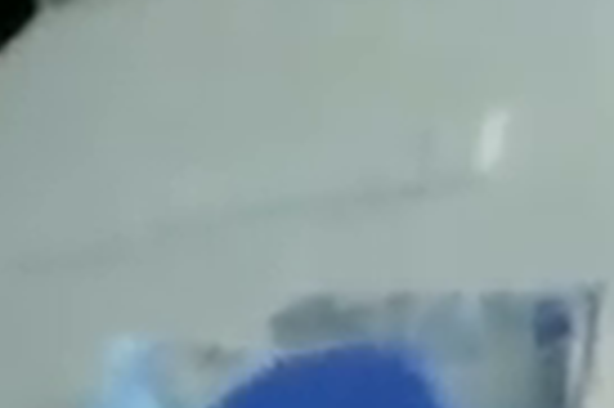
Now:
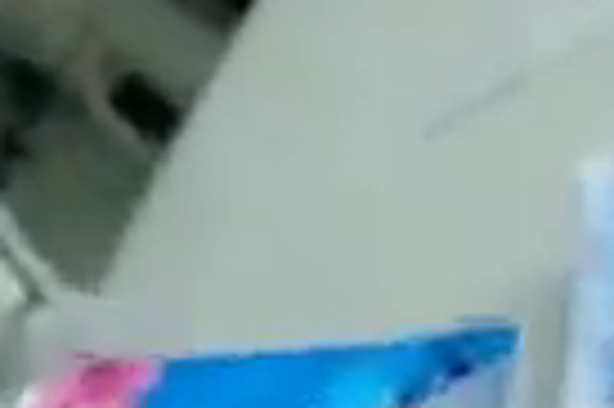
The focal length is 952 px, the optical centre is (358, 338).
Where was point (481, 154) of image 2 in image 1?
[72, 295]
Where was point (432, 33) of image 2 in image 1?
[82, 171]
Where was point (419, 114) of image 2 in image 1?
[43, 242]
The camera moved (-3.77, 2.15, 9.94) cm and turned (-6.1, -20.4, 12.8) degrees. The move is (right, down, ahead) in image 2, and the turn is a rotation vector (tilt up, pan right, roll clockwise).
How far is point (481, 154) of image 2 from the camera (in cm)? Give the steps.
Match in image 1: (72, 295)
Lens distortion: too large to triangulate
Depth by eye ≈ 43.7 cm
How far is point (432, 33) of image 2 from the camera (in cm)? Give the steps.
Match in image 1: (82, 171)
Lens distortion: too large to triangulate
Depth by eye ≈ 57.6 cm
